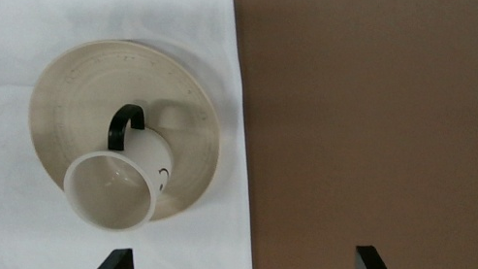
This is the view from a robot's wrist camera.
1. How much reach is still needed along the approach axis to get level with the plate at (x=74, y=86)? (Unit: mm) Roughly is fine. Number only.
276
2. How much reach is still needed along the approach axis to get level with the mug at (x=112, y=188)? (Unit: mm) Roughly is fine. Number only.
299
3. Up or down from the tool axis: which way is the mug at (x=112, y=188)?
down
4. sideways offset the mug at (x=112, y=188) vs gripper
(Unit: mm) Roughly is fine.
182 to the left
